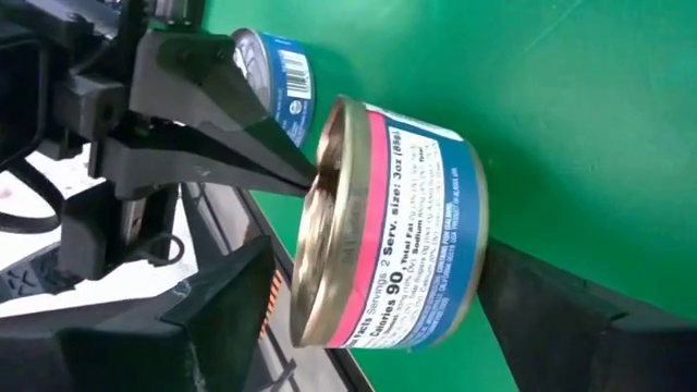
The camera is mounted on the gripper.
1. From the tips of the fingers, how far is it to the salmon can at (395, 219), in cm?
2.1 cm.
